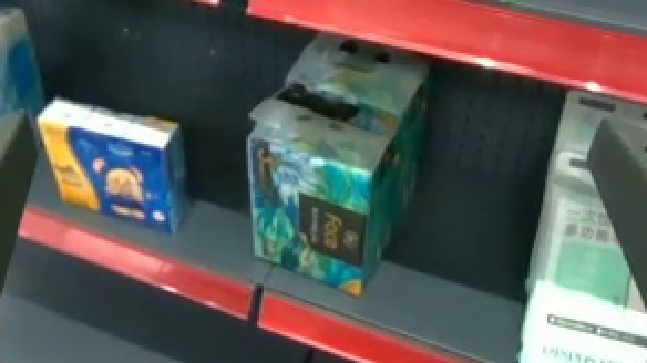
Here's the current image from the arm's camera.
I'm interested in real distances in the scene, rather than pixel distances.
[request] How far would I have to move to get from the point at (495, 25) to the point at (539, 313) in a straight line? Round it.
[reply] 35cm
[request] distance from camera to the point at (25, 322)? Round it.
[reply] 109cm
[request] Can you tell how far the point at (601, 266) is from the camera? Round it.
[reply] 74cm
